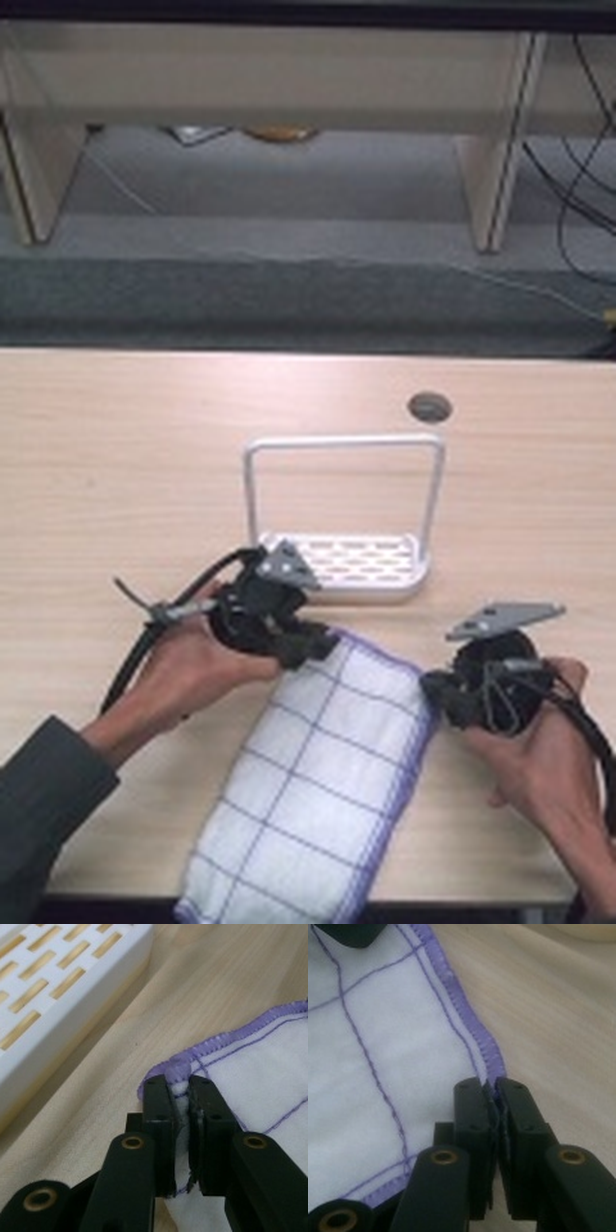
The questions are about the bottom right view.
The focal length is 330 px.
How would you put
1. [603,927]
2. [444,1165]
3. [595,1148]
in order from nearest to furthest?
[444,1165]
[595,1148]
[603,927]

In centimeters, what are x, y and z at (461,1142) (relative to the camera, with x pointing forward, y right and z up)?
(7.3, 0.0, -1.5)

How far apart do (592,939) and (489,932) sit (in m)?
0.05

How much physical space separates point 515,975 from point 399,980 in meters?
0.05

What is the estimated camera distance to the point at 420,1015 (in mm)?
136

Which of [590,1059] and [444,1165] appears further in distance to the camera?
[590,1059]

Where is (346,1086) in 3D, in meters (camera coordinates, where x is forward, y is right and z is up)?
(0.127, -0.046, -0.003)

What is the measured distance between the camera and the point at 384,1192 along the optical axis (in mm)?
94

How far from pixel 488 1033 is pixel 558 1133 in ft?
0.15

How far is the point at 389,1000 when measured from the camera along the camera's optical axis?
0.14 m

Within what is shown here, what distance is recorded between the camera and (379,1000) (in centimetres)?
14.0

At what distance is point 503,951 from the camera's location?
148mm

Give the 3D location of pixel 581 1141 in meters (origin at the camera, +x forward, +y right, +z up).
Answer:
(0.113, 0.041, -0.022)

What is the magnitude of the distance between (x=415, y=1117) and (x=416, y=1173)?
3.9 centimetres

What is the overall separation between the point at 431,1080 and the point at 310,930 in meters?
0.11

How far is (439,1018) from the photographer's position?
0.440 feet

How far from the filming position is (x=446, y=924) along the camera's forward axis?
0.16 meters

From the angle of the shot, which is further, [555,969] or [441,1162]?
[555,969]

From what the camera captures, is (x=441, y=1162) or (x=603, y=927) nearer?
(x=441, y=1162)

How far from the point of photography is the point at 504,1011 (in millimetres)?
136

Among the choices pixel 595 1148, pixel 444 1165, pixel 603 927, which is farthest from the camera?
pixel 603 927

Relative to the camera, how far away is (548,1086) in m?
0.12

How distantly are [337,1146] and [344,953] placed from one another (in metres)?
0.10
